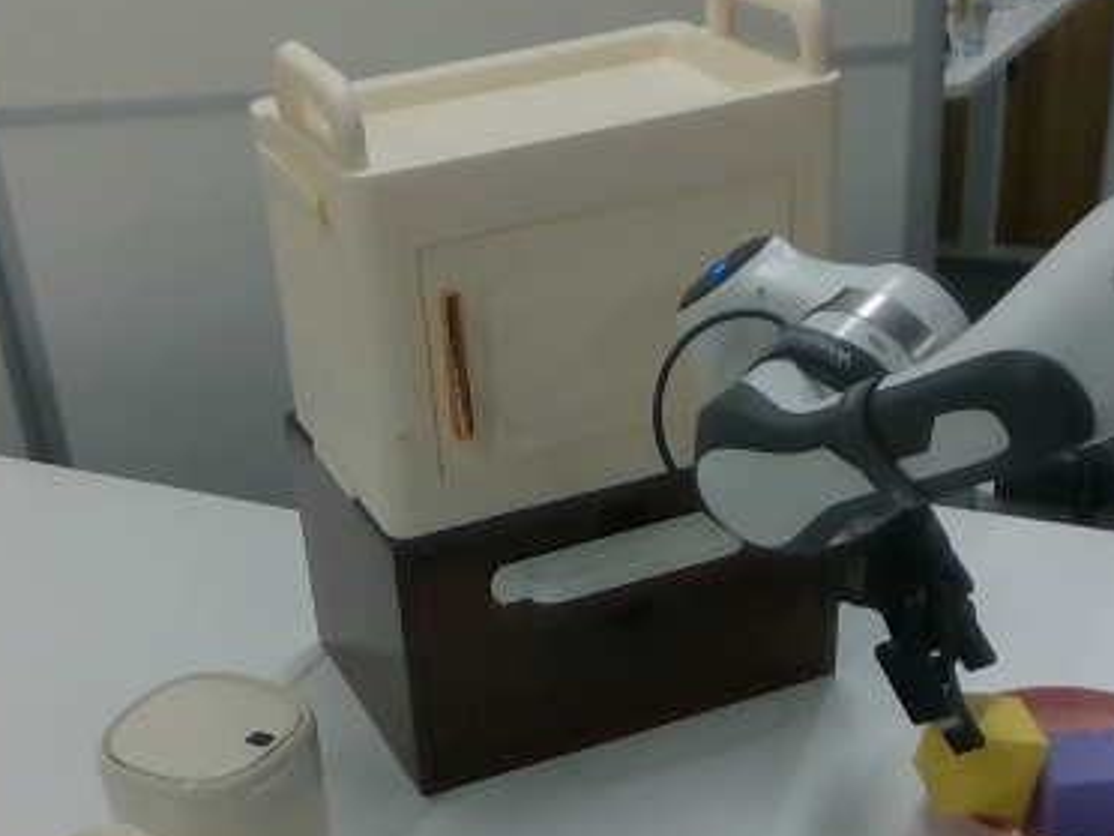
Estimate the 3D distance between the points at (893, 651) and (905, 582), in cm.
4.4
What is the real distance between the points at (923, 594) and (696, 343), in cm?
22.6
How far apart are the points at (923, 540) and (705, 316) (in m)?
0.20
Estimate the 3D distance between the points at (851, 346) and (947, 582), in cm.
25.0
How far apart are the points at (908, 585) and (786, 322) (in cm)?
19.3
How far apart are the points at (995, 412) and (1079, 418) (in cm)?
3.7
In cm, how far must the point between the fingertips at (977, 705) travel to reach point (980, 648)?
4.6
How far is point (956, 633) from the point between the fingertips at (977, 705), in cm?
5.4
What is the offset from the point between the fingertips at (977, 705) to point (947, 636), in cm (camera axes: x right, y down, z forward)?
-3.5, -4.4, -5.9
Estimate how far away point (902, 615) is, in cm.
113.3
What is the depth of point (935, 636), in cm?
114.6
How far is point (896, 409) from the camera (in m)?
0.87
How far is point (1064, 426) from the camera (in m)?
0.82
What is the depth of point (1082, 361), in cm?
80.1
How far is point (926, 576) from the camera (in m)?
1.12
